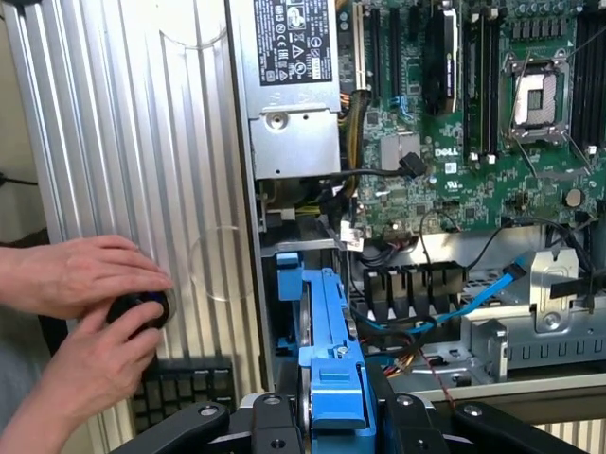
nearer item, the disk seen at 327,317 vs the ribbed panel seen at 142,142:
The disk.
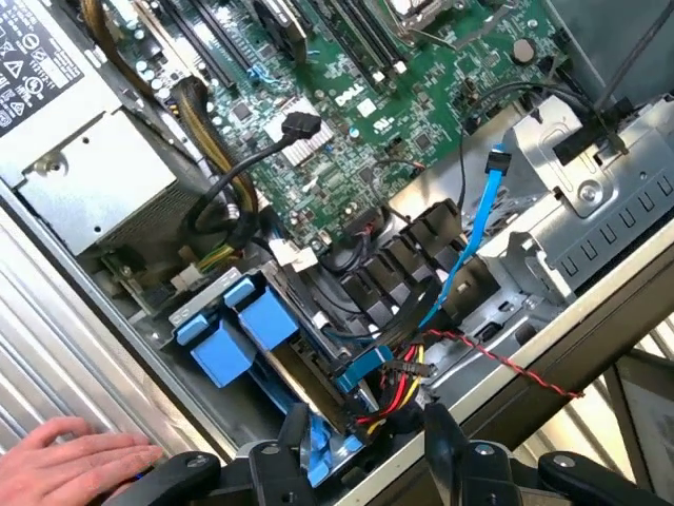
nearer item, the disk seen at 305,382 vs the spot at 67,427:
The disk seen at 305,382.
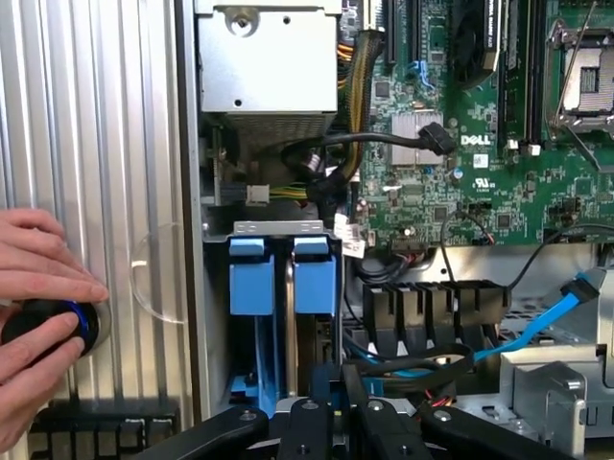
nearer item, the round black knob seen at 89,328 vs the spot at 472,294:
The spot at 472,294.
